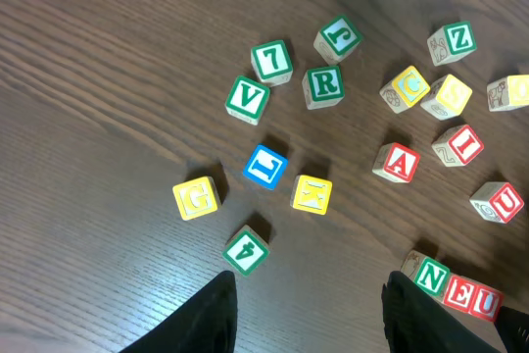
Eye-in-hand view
[request] Of the yellow cube located at (195, 192) and the yellow-topped cube located at (405, 91), which one is farther from the gripper's fingertips?
[reply] the yellow-topped cube
[request] Is the red-lettered wooden cube located at (396, 163) situated within 5.1 inches of the tips of the gripper's fingers, straight-line?
[reply] no
